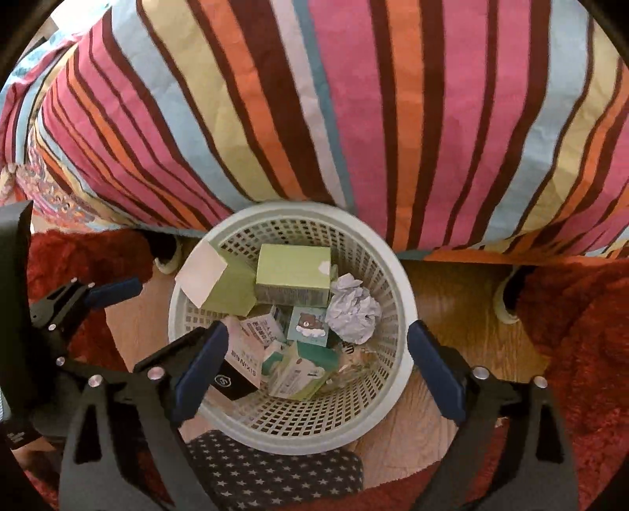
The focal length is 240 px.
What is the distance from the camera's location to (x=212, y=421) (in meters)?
0.218

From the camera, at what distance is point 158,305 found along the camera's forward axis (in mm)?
515

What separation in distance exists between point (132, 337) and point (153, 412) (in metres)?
0.679

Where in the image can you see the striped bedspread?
[315, 102]

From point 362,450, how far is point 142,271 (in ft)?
1.736

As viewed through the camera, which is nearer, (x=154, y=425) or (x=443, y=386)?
(x=154, y=425)

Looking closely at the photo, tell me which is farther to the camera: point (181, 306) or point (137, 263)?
point (137, 263)

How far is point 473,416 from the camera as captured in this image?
49mm

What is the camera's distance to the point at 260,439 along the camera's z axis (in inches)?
8.69

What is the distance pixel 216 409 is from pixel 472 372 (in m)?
0.281

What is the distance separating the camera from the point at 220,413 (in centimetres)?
23.1

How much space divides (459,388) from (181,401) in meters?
0.095

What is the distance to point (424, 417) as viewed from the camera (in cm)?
33.6

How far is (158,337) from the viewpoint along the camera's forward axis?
488 millimetres

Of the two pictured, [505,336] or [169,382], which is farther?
[505,336]

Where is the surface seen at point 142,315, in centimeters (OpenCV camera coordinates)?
(-47.8, 15.4, 51.7)

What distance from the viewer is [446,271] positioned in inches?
16.06

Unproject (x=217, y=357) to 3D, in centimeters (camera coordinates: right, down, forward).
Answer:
(-4.5, 4.4, 9.6)
